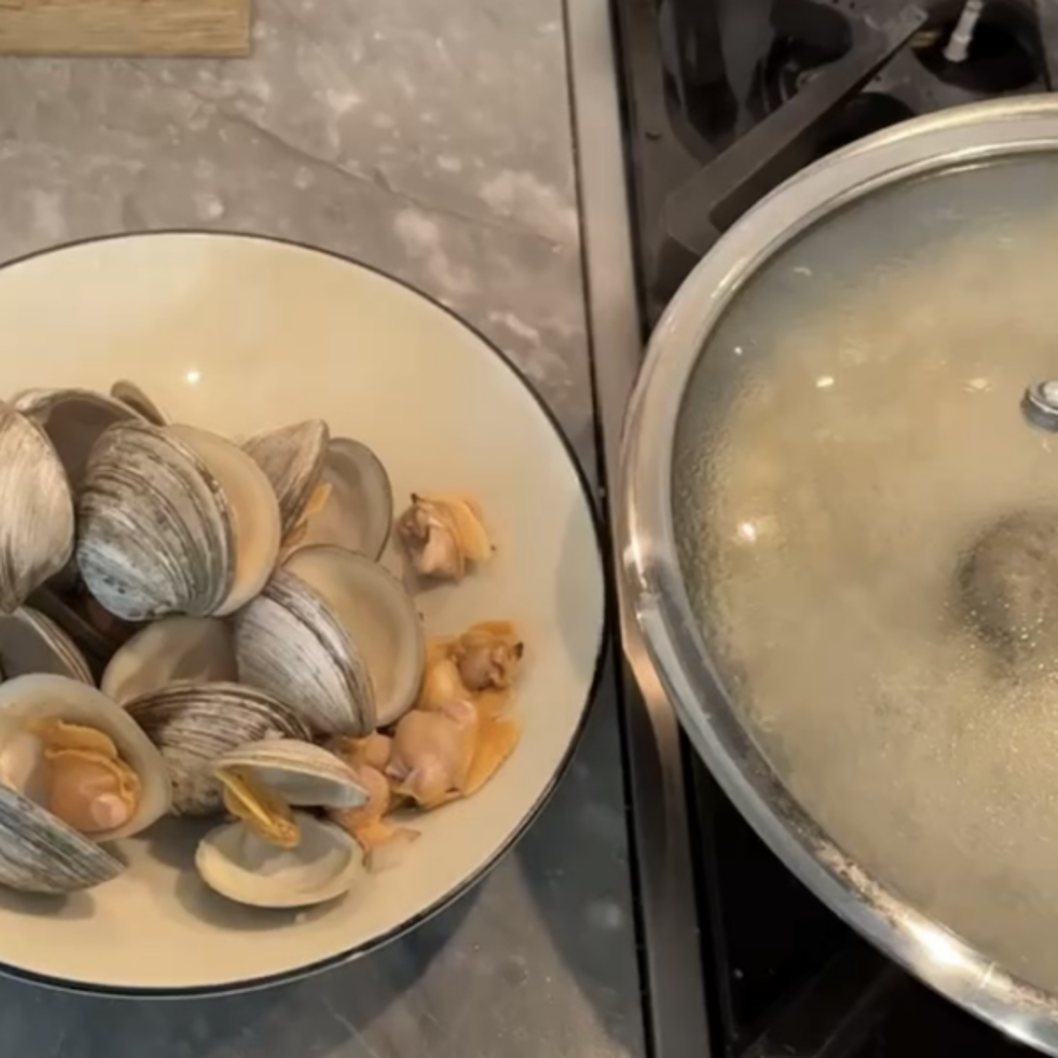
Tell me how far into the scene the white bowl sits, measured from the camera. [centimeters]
About 109.9 cm.
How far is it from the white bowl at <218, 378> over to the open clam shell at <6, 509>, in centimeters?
15.2 cm
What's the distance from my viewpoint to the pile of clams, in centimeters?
I'd estimate 100.4 cm.
